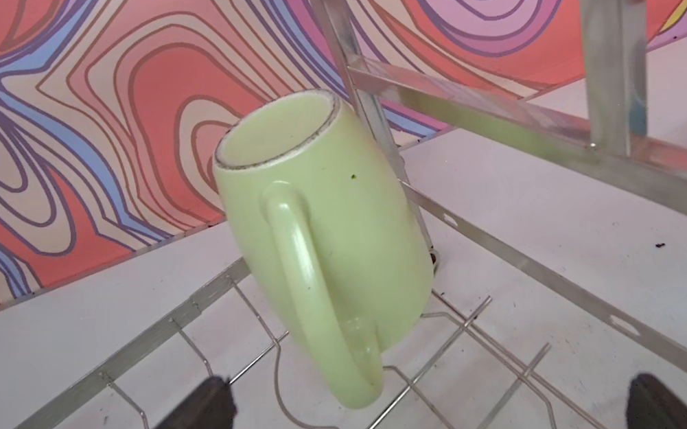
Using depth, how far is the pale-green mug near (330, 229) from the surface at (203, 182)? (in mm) approx. 339 mm
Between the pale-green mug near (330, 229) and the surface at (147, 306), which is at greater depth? the surface at (147, 306)
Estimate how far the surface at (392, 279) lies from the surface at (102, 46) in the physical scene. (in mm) approx. 351 mm
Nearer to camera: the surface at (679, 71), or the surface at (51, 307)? the surface at (679, 71)
